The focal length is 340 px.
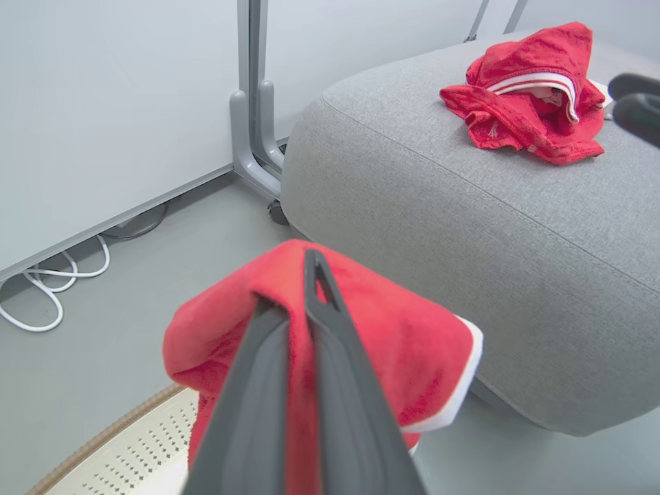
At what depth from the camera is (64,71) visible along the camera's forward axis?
15.88 inches

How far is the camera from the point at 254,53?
63.2cm

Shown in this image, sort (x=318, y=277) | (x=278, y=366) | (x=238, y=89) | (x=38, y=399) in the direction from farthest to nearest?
(x=238, y=89) → (x=38, y=399) → (x=318, y=277) → (x=278, y=366)

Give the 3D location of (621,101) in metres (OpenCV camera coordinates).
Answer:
(0.115, -0.058, 0.133)

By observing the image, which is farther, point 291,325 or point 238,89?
point 238,89

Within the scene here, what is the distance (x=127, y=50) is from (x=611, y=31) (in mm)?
1355

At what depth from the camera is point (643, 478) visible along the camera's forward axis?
0.497 metres

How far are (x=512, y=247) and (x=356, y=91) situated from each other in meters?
0.291

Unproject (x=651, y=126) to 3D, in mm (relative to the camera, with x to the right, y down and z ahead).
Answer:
(126, -48, 132)

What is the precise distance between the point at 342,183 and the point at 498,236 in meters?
0.205

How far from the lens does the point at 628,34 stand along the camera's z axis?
3.269 feet

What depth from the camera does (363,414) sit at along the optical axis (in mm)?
58

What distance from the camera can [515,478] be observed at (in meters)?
0.481

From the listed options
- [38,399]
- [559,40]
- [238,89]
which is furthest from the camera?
[238,89]

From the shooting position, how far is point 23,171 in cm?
43.1

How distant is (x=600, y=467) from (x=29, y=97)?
3.122ft

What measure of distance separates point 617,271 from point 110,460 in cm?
52.7

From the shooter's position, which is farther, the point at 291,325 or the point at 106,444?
the point at 106,444

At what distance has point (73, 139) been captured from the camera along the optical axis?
0.461 meters

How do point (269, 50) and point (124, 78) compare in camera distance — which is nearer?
point (124, 78)

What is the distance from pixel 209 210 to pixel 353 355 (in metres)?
0.749

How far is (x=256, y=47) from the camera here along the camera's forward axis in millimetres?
626

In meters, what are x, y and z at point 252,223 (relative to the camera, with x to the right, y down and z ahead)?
(-0.175, -0.055, 0.746)
